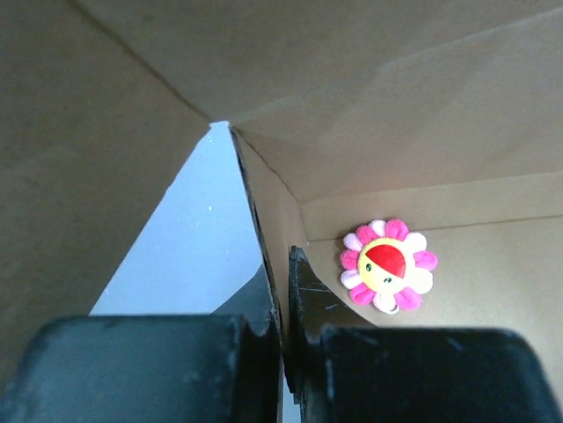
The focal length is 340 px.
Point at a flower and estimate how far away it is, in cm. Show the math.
Location: (388, 263)
Endpoints: (341, 255), (432, 275)
Apparent span = sqrt((432 - 341)**2 + (275 - 255)**2) = 93 px
Physical span ~ 6.6 cm
Distance from the camera = focal length * physical span / apparent span = 340 * 6.6 / 93 = 24.1 cm
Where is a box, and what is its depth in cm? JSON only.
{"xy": [464, 166], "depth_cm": 21.3}
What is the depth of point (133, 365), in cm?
3.1
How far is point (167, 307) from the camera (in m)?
0.275
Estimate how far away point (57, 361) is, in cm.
3.2
